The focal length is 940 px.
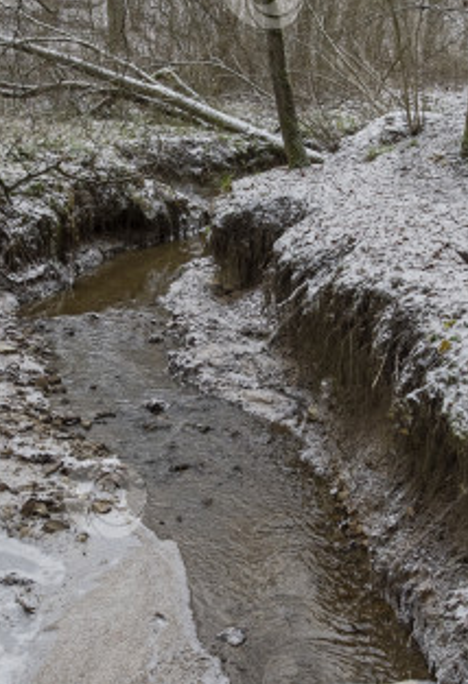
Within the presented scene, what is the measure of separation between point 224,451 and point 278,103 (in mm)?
7169

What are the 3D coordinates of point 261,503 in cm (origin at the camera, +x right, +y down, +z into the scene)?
(18, 107, 620)

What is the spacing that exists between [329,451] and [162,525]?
4.73 ft

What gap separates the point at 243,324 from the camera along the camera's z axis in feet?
31.0

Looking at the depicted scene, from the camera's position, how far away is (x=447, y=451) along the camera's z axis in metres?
5.23

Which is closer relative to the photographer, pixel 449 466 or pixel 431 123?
pixel 449 466

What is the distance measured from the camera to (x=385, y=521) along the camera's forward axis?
5559mm

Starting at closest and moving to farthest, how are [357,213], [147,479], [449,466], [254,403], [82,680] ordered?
[82,680], [449,466], [147,479], [254,403], [357,213]

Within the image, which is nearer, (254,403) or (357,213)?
(254,403)

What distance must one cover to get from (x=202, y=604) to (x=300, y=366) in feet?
10.8

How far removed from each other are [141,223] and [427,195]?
4677 mm

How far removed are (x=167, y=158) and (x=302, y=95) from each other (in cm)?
447

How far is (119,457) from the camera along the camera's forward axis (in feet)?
22.3

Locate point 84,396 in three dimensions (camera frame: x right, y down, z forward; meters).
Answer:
(-1.27, 0.46, 7.92)

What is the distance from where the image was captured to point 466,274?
692 cm

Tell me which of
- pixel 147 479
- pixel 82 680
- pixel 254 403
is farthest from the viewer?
pixel 254 403

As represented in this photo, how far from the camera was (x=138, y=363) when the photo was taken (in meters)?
8.77

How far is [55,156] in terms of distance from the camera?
12824 mm

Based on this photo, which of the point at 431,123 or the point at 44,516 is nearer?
the point at 44,516

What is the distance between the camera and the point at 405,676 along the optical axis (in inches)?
177

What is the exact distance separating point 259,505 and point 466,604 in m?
1.91

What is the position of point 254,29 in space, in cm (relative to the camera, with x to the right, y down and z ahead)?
(42, -639, 1935)

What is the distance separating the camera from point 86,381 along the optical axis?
8271 mm
